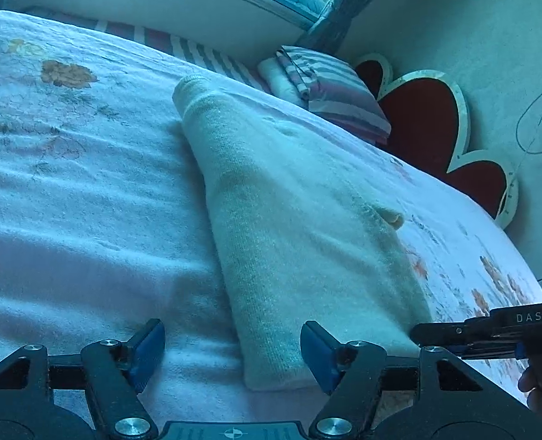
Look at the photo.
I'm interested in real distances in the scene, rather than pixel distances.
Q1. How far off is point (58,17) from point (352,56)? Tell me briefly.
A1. Around 1.80 meters, point to point.

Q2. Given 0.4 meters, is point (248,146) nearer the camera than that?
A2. Yes

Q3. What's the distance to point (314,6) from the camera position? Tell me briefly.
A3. About 2.10 meters from the camera.

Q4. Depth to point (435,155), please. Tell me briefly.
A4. Roughly 1.63 meters.

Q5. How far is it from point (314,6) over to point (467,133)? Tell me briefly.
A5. Just about 1.40 meters.

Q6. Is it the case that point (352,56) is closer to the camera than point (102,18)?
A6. No

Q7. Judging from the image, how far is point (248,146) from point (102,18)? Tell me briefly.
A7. Just about 1.81 meters.

